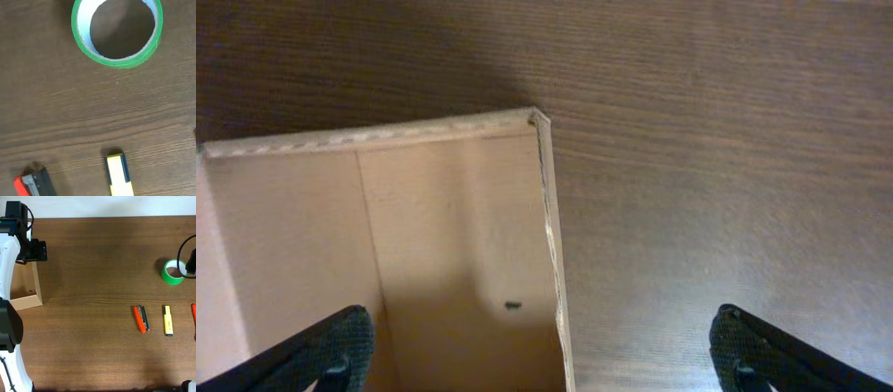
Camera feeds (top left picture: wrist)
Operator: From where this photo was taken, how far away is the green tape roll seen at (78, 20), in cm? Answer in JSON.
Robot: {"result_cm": 29.6}
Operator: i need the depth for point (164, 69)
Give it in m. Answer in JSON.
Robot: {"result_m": 0.326}
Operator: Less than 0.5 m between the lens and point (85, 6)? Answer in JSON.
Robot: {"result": true}
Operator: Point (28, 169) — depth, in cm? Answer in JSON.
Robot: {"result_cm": 36.7}
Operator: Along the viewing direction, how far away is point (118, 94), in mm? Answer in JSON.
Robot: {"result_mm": 339}
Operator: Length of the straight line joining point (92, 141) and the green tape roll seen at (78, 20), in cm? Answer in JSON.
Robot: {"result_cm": 14.0}
